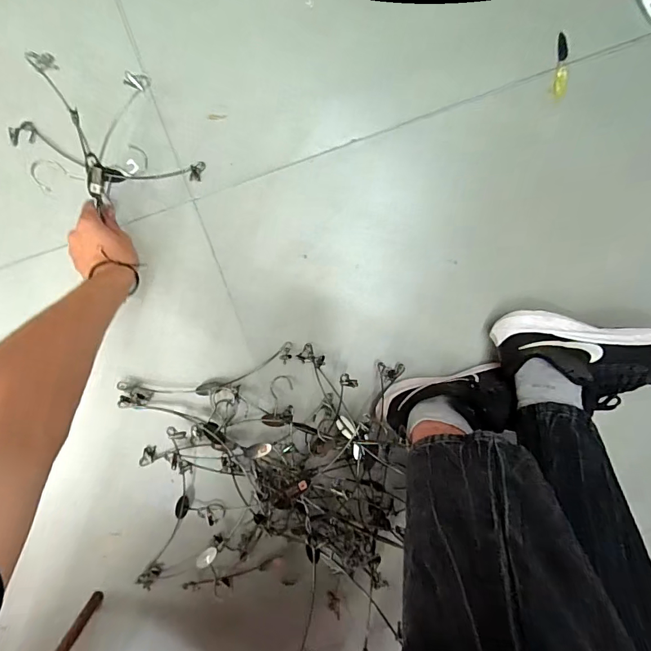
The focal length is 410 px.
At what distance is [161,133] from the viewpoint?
63.8 centimetres

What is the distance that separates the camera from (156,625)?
70.1cm

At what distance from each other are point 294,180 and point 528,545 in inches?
21.82

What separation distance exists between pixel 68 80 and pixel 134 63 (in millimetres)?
98

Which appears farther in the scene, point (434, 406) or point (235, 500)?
point (235, 500)

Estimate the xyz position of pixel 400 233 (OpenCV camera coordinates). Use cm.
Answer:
(12.1, -14.7, 66.4)

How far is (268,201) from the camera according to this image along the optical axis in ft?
2.136

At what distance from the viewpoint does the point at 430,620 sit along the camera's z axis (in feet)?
0.969

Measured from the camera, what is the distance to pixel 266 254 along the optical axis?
0.660m

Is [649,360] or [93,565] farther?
[93,565]

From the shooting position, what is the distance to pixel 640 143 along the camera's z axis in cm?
73.0

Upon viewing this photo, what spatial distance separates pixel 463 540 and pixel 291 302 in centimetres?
42.5

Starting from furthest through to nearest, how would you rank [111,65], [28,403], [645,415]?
[645,415] > [111,65] > [28,403]

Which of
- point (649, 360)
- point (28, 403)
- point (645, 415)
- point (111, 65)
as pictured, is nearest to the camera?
point (28, 403)

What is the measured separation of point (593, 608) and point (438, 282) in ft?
1.527

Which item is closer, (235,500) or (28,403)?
(28,403)

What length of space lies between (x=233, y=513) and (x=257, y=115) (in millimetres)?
639

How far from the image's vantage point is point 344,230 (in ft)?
2.139

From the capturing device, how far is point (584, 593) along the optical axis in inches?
11.94

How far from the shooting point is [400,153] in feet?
2.167

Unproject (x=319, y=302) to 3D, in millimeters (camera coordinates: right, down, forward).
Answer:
(-10, -37, 665)

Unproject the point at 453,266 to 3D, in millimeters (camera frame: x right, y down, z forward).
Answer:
(207, -96, 667)

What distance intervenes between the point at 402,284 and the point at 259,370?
0.892ft
